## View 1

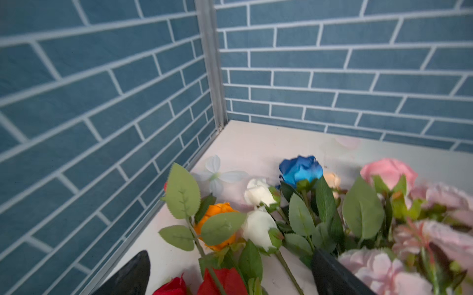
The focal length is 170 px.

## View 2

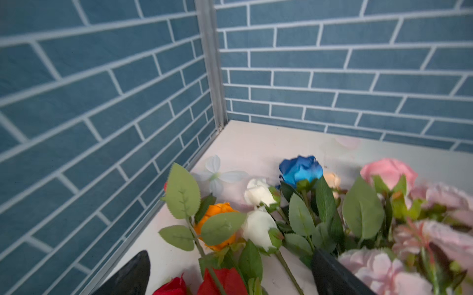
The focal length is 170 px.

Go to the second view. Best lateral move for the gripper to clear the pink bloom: left.
